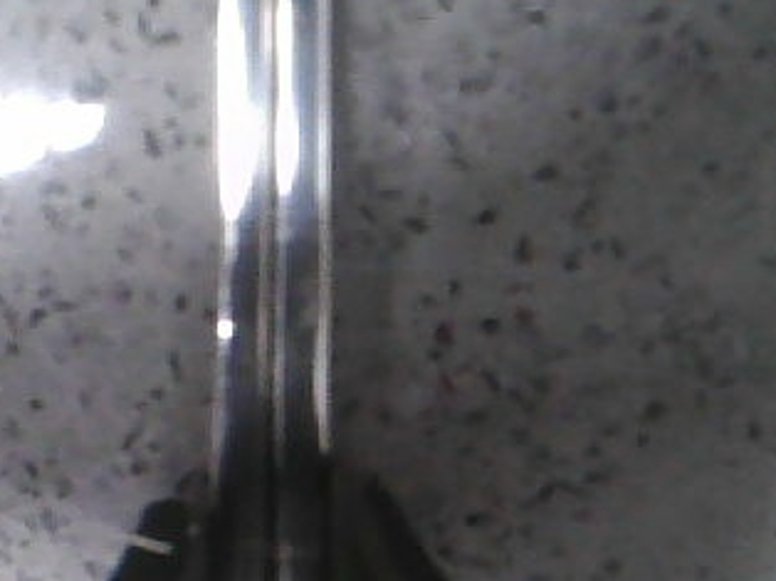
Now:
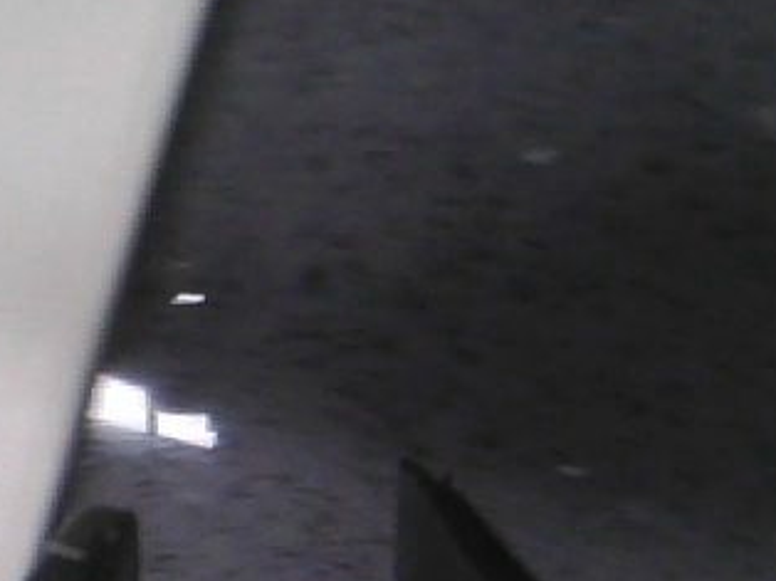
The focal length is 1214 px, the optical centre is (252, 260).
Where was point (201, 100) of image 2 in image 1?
out of view
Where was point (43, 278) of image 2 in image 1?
out of view
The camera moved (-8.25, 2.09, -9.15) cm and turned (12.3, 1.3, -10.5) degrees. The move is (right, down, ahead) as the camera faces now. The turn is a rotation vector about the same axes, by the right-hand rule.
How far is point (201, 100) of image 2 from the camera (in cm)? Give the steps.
Same point in image 1: out of view, so can't triangulate
Estimated depth ≈ 20.1 cm
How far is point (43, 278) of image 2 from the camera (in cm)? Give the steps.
Same point in image 1: out of view, so can't triangulate
Estimated depth ≈ 20.3 cm
